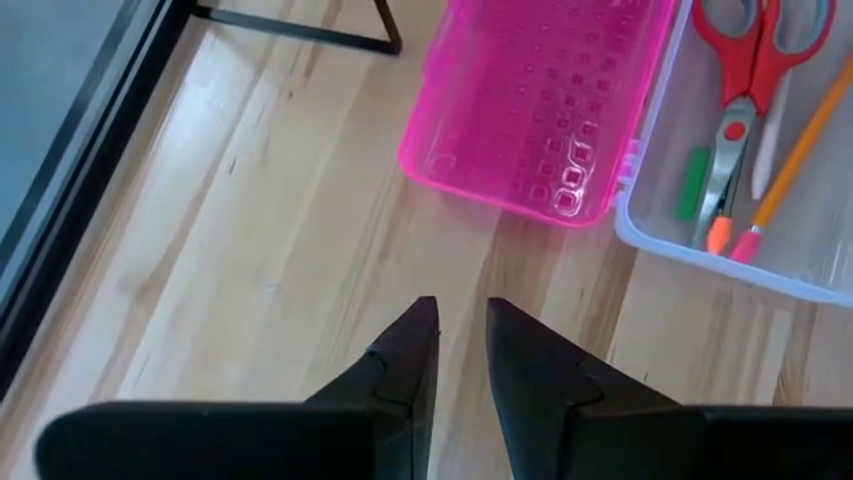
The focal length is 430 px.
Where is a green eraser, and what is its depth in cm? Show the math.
Pixel: (697, 164)
Opposite edges: (683, 221), (701, 147)
Size in pixels = sqrt((701 - 683)^2 + (221 - 147)^2) = 76 px
Real size: about 4.8 cm
Distance = focal length * real size / size in pixels = 430 * 4.8 / 76 = 27.2 cm
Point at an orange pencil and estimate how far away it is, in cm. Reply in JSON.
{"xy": [744, 251], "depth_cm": 24.7}
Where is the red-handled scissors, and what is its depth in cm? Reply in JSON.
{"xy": [756, 59], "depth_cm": 25.8}
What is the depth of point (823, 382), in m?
0.234
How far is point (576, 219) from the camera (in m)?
0.272
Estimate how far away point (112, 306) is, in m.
0.333
